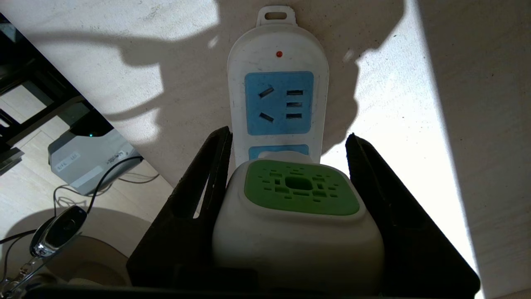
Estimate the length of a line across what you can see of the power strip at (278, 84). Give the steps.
Physical size ~ 5.1 cm
Opposite edges: (229, 87), (328, 82)
Apparent size = sqrt((328 - 229)**2 + (87 - 82)**2) = 99 px
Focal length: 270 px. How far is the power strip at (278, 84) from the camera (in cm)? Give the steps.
Depth = focal length * physical size / apparent size = 270 * 5.1 / 99 = 13.9 cm
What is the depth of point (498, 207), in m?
0.244
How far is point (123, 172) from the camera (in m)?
0.879
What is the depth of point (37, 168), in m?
1.137
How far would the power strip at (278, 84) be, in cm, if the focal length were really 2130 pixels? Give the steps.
Depth = focal length * physical size / apparent size = 2130 * 5.1 / 99 = 109.7 cm
